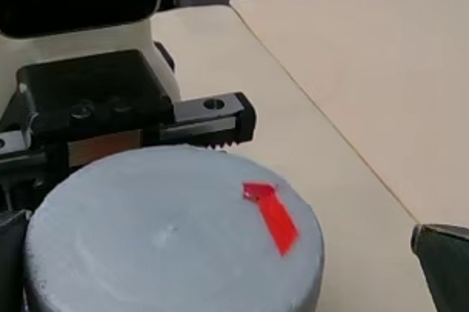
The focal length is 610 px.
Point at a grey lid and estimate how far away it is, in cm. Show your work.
Pixel: (166, 291)
Edges: (28, 270), (322, 270)
Apparent span = 322 − 28 = 294 px
Real span ≈ 4.4 cm
Distance from the camera = focal length × real span ÷ apparent span = 610 × 4.4 ÷ 294 = 9.1 cm
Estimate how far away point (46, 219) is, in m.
0.099
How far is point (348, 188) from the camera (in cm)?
38.5
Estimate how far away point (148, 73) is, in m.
0.162
